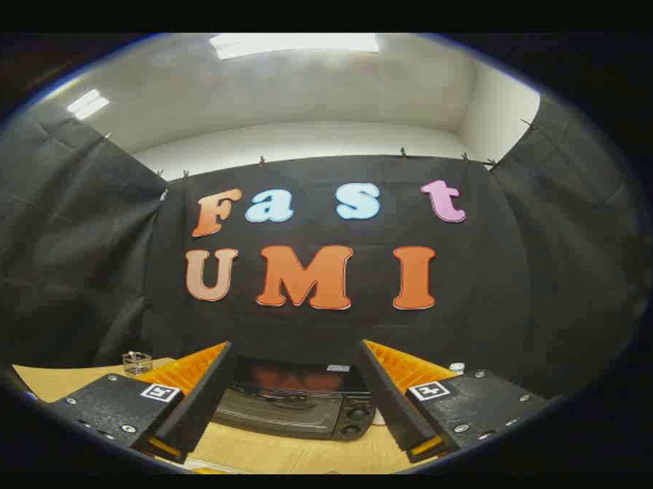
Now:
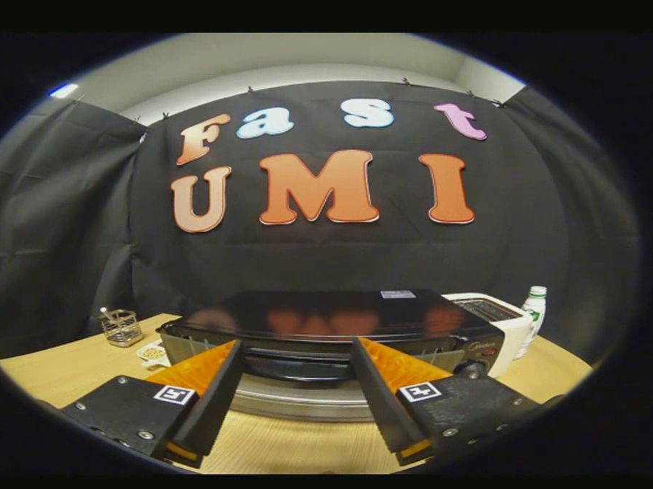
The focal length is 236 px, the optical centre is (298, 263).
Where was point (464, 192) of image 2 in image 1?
[428, 280]
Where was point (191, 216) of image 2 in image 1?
[201, 286]
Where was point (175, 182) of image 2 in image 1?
[189, 252]
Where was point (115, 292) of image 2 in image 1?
[126, 333]
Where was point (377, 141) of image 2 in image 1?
[360, 235]
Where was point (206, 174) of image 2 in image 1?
[217, 253]
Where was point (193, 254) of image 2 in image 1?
[198, 316]
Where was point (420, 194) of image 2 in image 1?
[388, 285]
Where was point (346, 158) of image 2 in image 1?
[330, 254]
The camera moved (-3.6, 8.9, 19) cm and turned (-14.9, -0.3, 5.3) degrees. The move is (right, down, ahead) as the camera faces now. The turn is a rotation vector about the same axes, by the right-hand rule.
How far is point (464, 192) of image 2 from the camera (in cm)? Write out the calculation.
Same point in image 1: (428, 280)
Lens distortion: too large to triangulate
Estimated depth ≈ 58.3 cm
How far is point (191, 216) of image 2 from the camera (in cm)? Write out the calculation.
Same point in image 1: (201, 286)
Lens distortion: too large to triangulate
Estimated depth ≈ 79.3 cm
